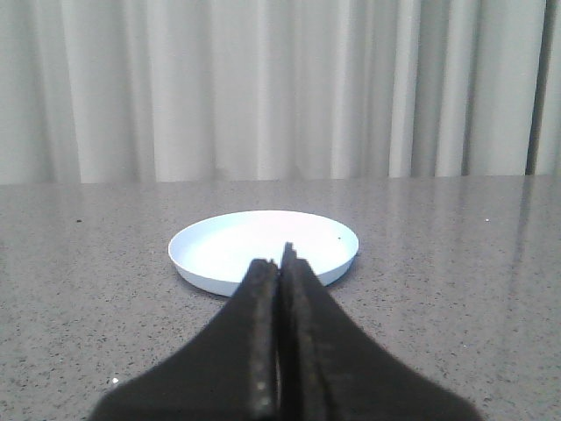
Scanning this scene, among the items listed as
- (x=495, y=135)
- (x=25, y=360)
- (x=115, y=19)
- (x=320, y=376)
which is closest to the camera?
(x=320, y=376)

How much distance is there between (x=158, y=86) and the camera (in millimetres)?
713

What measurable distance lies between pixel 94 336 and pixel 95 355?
0.083 feet

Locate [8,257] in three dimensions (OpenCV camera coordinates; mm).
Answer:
(-280, 68, 445)

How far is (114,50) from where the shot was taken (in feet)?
2.360

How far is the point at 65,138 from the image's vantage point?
2.478 ft

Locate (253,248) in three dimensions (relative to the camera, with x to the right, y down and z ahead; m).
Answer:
(-0.029, 0.061, 0.454)

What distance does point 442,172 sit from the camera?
30.56 inches

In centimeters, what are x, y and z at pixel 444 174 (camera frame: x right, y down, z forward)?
(29.4, -3.0, 77.5)

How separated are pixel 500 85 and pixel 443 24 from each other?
0.147m

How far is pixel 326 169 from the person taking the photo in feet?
2.533

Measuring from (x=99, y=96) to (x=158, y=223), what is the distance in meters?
0.307

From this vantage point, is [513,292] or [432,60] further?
[432,60]

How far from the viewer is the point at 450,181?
0.738m

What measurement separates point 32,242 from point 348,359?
50.6 cm

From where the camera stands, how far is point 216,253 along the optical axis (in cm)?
44.0

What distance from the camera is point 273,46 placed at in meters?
0.704

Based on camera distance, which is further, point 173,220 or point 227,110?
point 227,110

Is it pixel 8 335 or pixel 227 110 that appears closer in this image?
pixel 8 335

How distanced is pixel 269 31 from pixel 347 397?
69.7 centimetres

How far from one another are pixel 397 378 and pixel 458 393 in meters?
0.217

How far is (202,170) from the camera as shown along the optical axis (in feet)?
2.514

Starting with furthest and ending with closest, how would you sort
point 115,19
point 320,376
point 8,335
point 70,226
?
point 115,19, point 70,226, point 8,335, point 320,376
